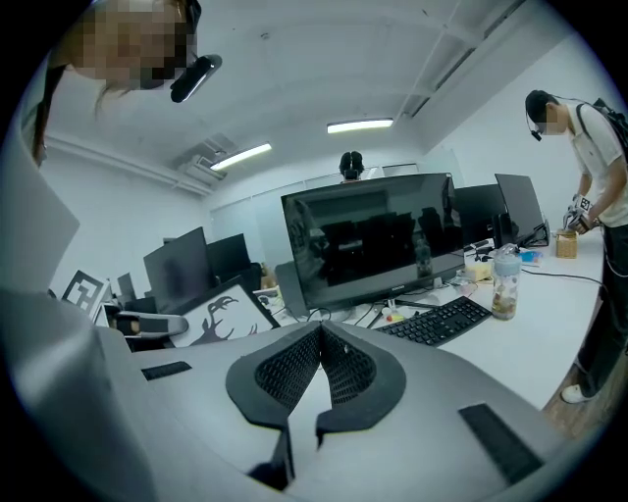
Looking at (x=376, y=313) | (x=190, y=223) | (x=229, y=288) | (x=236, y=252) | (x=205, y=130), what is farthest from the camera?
(x=190, y=223)

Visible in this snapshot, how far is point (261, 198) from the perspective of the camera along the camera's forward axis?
3061mm

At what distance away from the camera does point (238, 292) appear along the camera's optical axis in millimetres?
273

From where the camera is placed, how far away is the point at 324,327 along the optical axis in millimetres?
96

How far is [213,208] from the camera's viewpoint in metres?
3.12

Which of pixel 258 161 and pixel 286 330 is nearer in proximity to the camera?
pixel 286 330

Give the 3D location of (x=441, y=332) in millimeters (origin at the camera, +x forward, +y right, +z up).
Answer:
(284, 305, -212)

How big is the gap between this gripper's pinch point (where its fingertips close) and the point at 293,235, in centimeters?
34.7

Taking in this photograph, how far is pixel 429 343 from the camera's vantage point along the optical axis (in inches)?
10.63

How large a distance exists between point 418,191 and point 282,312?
76.0cm

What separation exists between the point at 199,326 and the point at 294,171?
3.37 metres

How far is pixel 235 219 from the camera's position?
3.12 m

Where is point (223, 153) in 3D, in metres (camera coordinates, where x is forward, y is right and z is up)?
(2.024, -1.679, 1.660)

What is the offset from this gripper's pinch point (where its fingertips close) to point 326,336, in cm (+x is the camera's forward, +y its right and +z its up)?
(-1.2, 1.1, -0.8)

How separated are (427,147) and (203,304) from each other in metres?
4.42

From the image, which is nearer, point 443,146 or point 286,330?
point 286,330

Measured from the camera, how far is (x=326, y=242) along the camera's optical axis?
17.06 inches

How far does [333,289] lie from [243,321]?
0.27m

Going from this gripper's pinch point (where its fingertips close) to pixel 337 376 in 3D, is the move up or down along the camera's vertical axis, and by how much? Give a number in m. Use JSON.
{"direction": "down", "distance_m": 0.032}

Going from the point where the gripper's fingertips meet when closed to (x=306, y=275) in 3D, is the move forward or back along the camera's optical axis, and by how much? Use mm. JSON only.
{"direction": "forward", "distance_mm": 336}

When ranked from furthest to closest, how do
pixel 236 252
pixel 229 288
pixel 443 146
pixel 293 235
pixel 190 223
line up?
pixel 190 223
pixel 443 146
pixel 236 252
pixel 293 235
pixel 229 288

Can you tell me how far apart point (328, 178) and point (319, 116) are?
140.4cm

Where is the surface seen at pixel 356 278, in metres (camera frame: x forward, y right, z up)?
(0.442, 0.110, -0.090)

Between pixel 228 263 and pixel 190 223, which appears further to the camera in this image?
pixel 190 223

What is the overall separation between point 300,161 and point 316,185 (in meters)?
0.69

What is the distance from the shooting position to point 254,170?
301.3 centimetres

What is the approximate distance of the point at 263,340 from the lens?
0.07 m
